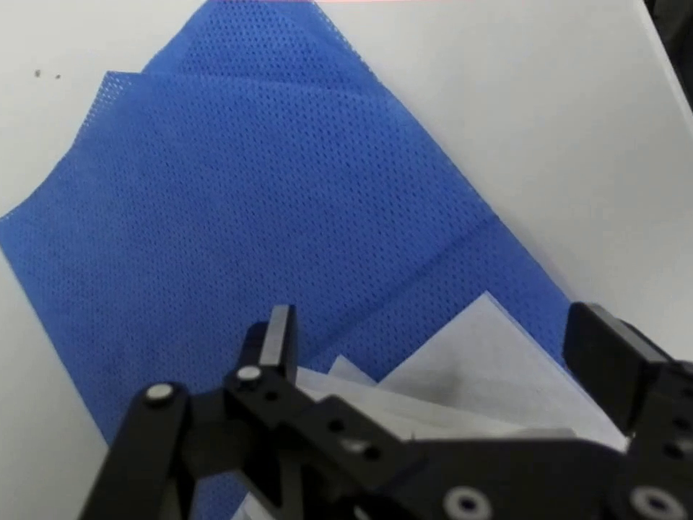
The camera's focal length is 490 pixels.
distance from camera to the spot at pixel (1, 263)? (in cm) 31.9 centimeters
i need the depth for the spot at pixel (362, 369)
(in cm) 22.9 centimeters
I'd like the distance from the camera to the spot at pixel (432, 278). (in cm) 22.5 centimeters
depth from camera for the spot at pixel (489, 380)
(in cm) 20.9 centimeters
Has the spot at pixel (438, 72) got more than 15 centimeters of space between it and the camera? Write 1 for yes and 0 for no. 1
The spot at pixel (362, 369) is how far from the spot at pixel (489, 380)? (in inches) 2.2 inches
